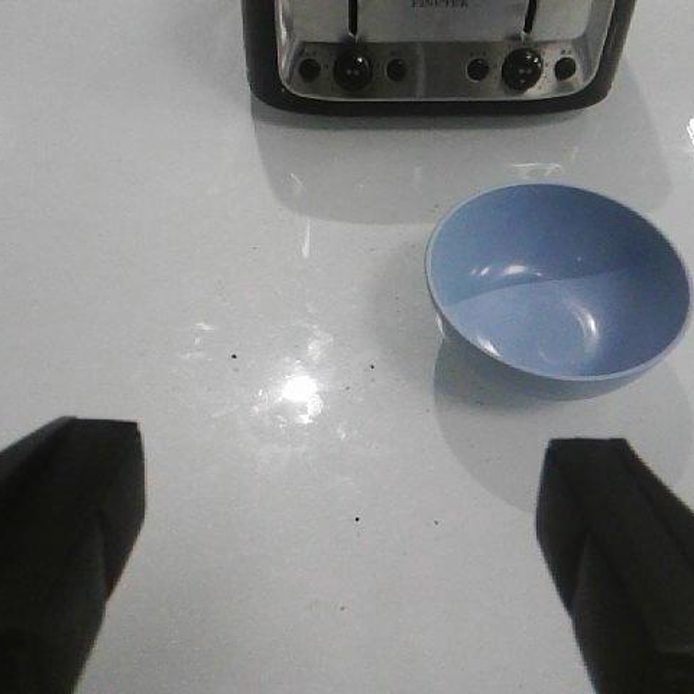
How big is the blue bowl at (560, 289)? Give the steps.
True size ~ 13.2 cm
Opposite edges: (431, 241), (678, 338)
Size in the image = sqrt((678 - 431)**2 + (338 - 241)**2) = 265 px
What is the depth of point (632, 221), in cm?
39.5
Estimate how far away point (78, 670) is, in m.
0.084
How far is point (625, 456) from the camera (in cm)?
10.1
